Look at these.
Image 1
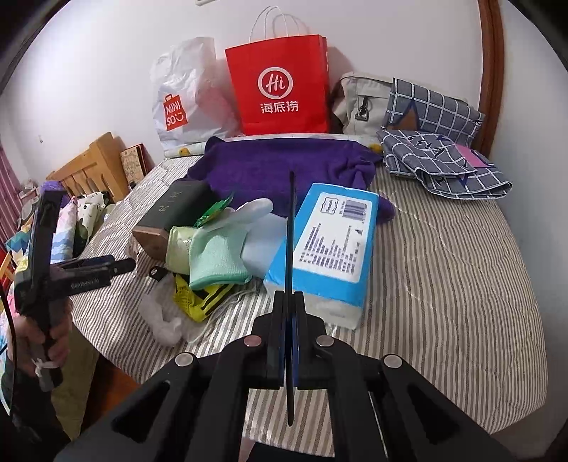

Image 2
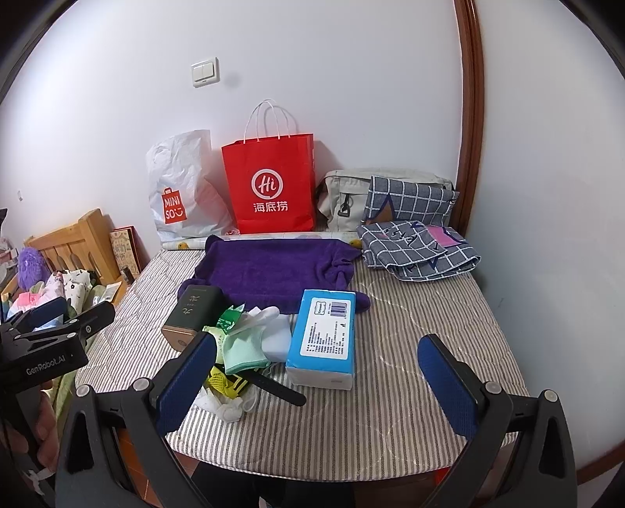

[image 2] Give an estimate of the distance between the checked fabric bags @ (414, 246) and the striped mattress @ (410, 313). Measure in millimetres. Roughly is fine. 175 mm
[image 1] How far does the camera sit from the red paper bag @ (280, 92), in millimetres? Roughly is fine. 433 mm
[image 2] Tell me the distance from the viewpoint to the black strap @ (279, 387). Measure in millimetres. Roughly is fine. 323 mm
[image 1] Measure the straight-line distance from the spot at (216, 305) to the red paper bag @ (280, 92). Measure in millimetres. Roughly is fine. 475 mm
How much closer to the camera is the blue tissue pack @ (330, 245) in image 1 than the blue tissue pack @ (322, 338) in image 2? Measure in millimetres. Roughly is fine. 126 mm
